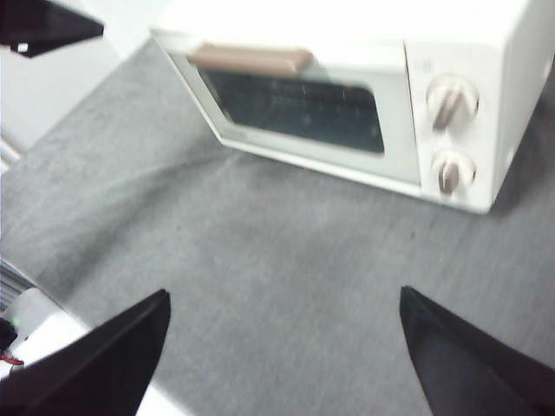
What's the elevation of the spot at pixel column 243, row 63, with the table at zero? 18.8 centimeters.
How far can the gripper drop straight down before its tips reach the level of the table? 25.5 centimeters.
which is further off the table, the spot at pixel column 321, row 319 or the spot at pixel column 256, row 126 The spot at pixel column 256, row 126.
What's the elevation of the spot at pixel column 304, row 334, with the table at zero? 0.0 centimeters.
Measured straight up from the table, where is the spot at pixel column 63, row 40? 24.7 centimeters.
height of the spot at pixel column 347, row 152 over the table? 6.1 centimeters.
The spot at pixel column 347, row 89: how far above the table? 14.8 centimeters.
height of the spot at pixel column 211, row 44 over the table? 18.9 centimeters.
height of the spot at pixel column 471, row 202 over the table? 3.9 centimeters.
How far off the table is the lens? 36.4 centimeters.
